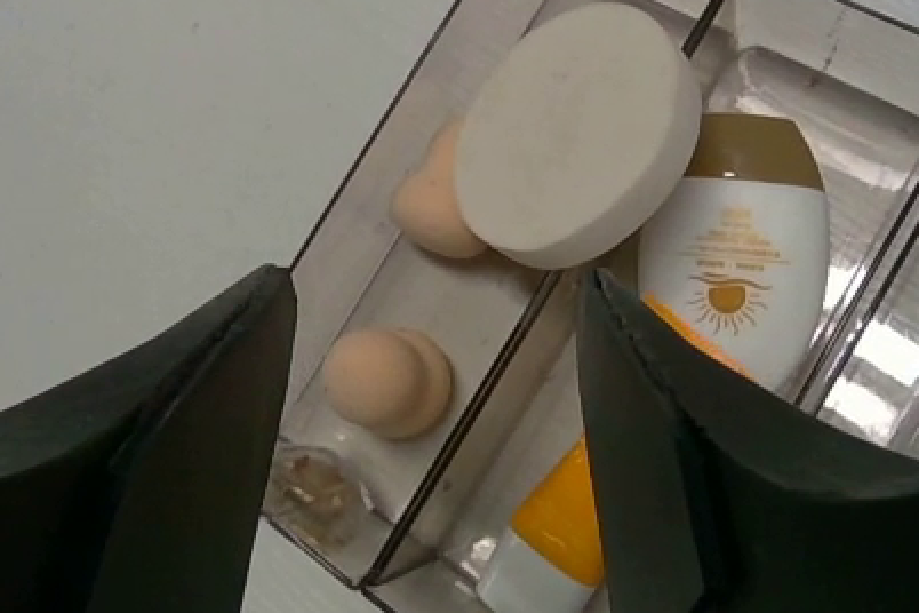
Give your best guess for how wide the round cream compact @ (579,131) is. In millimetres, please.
It measures about 82 mm.
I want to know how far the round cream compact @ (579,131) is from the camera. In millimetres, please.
270 mm, roughly.
